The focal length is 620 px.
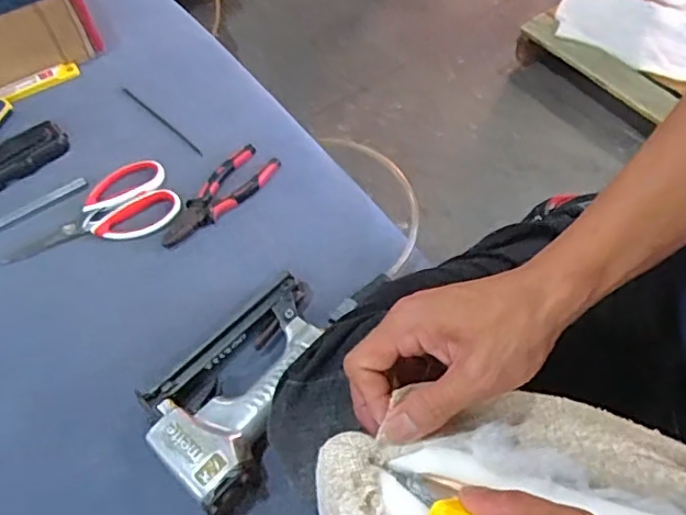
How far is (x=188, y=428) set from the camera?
0.520 m

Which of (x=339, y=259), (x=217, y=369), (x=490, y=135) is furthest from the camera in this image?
(x=490, y=135)

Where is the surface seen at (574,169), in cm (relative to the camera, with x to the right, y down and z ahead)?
(60.2, -22.8, 158.0)

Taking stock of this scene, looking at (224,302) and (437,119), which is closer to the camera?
(224,302)

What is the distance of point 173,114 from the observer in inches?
30.49

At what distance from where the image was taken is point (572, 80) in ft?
5.521

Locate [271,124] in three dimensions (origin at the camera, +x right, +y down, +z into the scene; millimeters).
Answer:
(-87, -162, 751)

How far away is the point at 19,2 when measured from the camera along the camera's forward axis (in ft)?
2.452

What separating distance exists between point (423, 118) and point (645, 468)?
60.99 inches

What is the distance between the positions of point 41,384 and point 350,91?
1.478 meters

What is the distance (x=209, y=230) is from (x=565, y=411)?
443mm

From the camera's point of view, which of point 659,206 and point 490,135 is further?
point 490,135

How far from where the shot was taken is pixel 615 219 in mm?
327

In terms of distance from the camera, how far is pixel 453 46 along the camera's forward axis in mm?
2008

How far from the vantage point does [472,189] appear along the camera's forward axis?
1622 millimetres

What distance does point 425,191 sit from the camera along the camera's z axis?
1.616 meters

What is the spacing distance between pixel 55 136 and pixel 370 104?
3.971 ft

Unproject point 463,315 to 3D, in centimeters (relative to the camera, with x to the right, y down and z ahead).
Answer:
(6.4, 3.1, 32.9)

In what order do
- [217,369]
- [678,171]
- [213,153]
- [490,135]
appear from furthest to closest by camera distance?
[490,135] > [213,153] > [217,369] > [678,171]

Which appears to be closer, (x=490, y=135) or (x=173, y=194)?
(x=173, y=194)

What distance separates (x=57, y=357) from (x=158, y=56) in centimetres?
44.8

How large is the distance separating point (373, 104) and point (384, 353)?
158.2cm

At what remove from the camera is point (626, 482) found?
324mm
